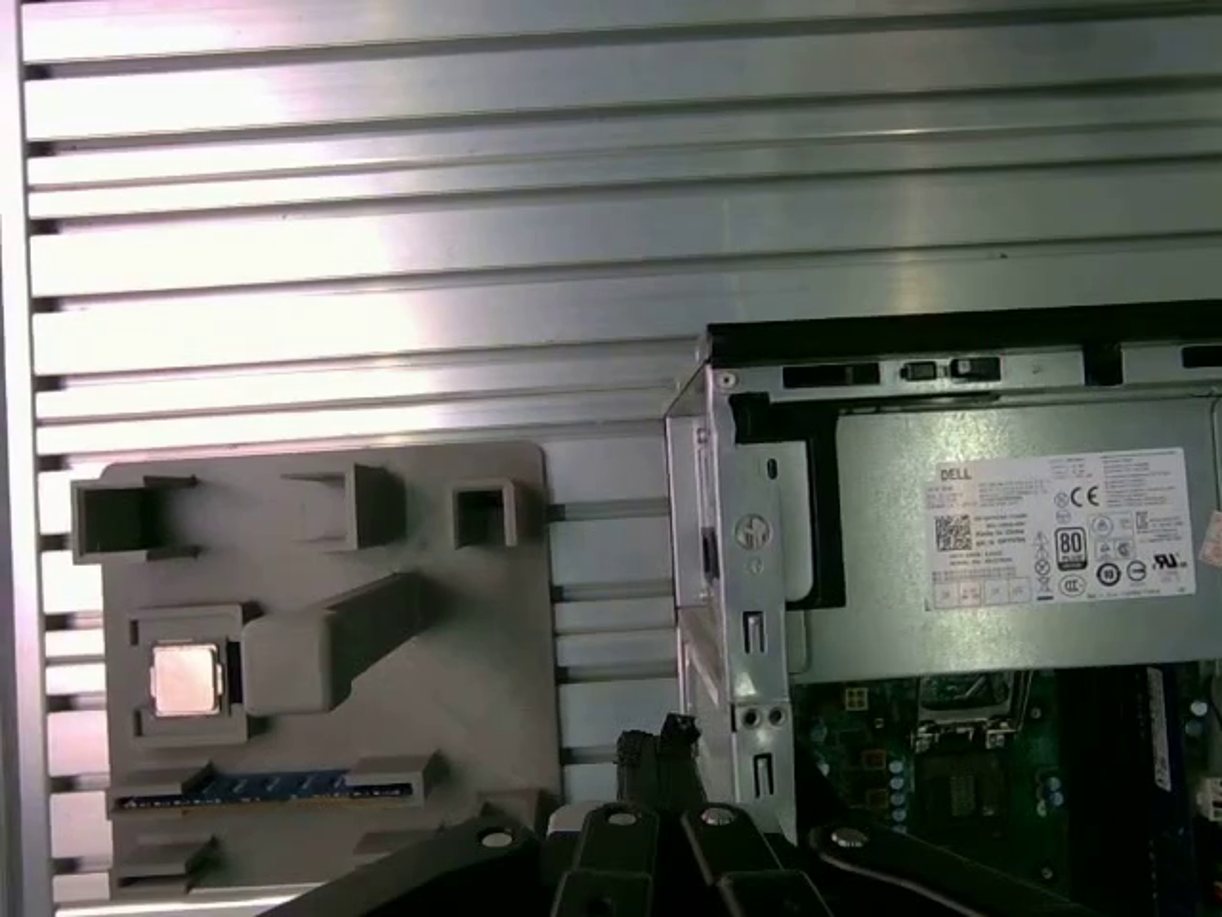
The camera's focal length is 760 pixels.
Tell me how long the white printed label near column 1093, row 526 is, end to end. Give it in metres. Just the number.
0.077
